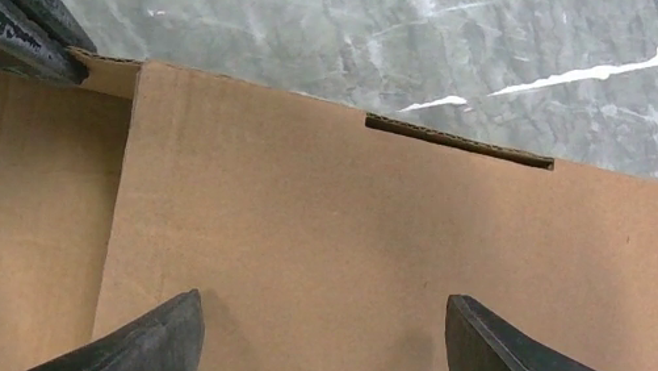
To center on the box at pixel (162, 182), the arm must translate left.
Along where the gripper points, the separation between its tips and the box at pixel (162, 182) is 0.9 inches.
